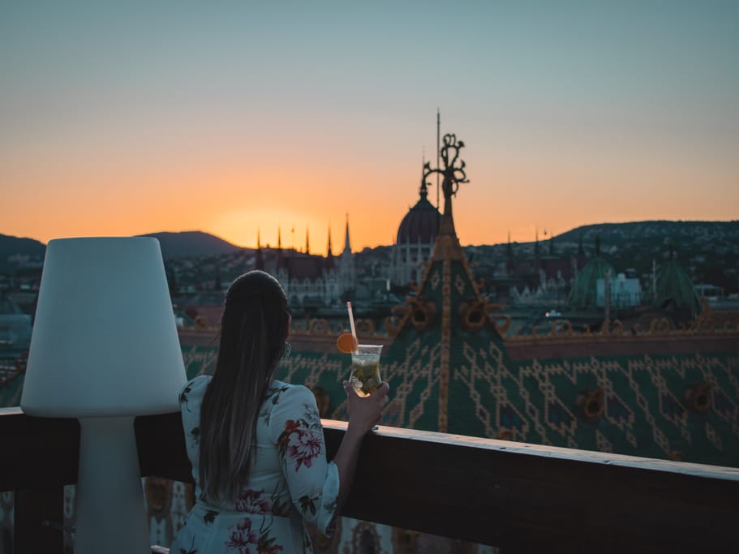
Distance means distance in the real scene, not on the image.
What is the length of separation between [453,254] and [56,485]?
12.0m

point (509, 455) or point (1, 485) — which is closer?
point (509, 455)

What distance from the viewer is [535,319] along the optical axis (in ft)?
243

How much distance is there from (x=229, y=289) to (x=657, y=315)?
41956mm

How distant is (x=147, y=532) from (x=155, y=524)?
12.0m

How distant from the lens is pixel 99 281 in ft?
12.4

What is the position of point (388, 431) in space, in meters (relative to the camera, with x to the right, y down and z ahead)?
(0.07, 0.55, 3.16)

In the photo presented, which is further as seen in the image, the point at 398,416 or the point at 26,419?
the point at 398,416

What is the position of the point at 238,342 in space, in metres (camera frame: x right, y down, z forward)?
(-0.43, 0.22, 2.90)

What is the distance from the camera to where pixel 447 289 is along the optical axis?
50.7 ft

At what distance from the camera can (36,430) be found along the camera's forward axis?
3.92 meters

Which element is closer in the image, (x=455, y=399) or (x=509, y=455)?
(x=509, y=455)

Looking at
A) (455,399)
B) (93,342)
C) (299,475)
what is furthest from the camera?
(455,399)

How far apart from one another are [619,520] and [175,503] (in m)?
13.3

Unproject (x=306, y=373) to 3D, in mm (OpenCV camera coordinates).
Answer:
(-1216, 1856, 16976)

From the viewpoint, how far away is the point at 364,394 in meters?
3.11

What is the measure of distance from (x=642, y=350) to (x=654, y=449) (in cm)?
244

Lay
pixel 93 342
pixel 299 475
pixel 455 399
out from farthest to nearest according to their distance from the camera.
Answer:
pixel 455 399, pixel 93 342, pixel 299 475

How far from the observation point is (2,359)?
54127 mm

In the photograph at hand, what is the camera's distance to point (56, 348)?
3.76 m

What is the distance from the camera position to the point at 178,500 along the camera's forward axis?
14.8 m

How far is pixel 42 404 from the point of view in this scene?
373 centimetres

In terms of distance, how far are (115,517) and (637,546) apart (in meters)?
2.22
